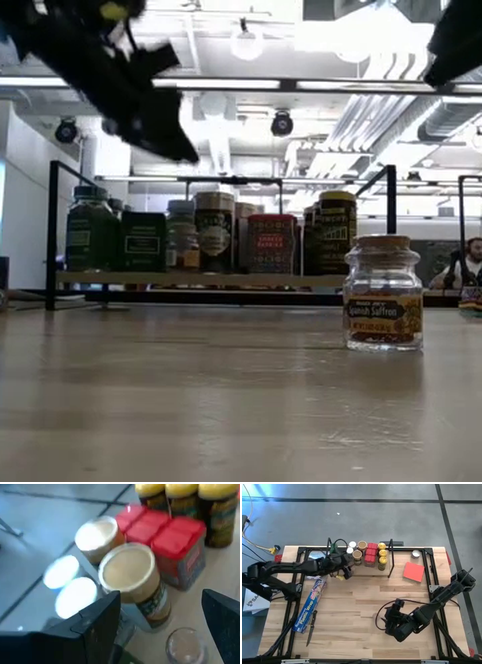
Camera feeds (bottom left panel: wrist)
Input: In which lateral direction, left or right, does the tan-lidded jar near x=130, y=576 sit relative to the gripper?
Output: left
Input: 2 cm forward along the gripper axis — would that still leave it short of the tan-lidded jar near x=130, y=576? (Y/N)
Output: Y.
